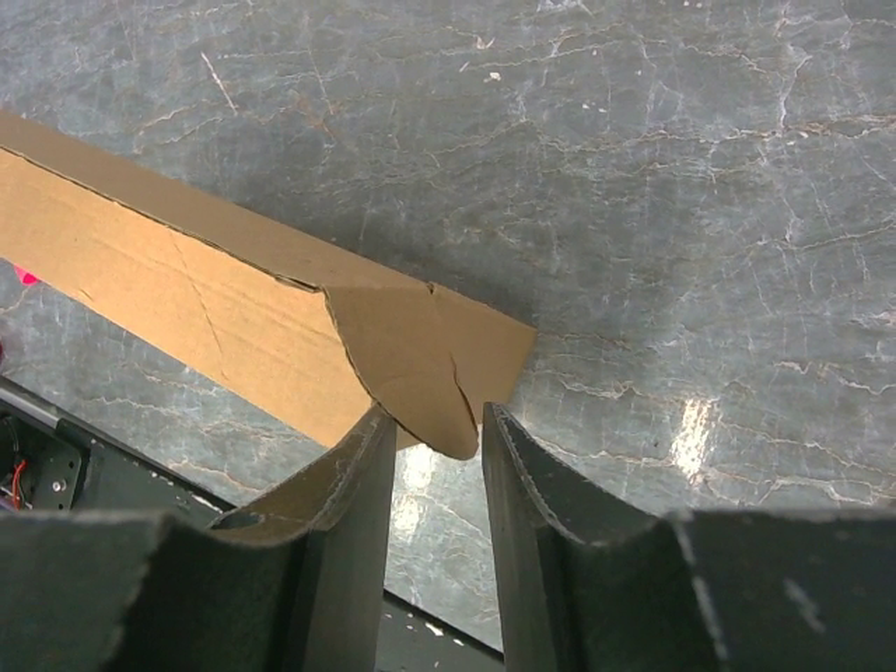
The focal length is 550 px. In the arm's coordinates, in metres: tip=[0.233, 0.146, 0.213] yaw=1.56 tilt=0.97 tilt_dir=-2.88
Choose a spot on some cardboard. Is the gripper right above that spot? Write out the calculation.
Cardboard: pixel (305, 328)
Going straight down, the gripper lands at: (560, 388)
Gap right in the image ≈ -0.049 m
Gap up in the image ≈ 0.025 m
Image right, in the arm's axes = (cos(yaw), sin(yaw)) = (cos(1.56), sin(1.56)) = (0.011, 1.000)
Image up, in the arm's axes = (-sin(yaw), cos(yaw)) = (-1.000, 0.011)
Move = gap right * image right + gap up * image up = -0.049 * (0.011, 1.000) + 0.025 * (-1.000, 0.011) = (-0.026, -0.049) m
Goal = tip + move = (0.233, 0.146) + (-0.026, -0.049) = (0.207, 0.097) m
Length of the move = sqrt((-0.026)^2 + (-0.049)^2) = 0.055 m
Lined up (within 0.02 m)? 0.055 >= 0.02, so no
